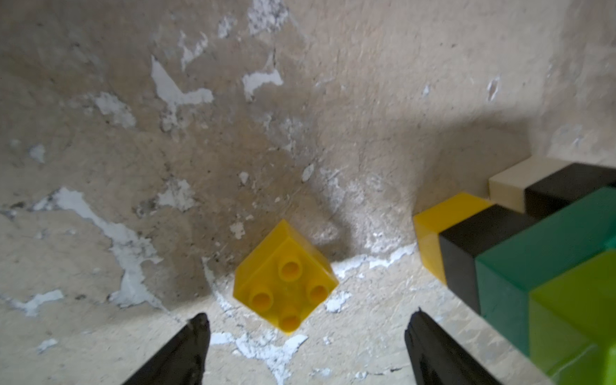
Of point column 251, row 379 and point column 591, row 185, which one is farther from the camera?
Point column 251, row 379
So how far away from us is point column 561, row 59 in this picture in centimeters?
11.9 cm
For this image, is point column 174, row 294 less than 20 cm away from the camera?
Yes
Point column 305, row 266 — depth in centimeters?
9.5 cm
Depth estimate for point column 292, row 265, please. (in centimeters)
9.3 cm
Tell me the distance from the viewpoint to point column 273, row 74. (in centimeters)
9.3 cm
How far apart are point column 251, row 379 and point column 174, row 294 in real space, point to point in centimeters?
6.5 cm
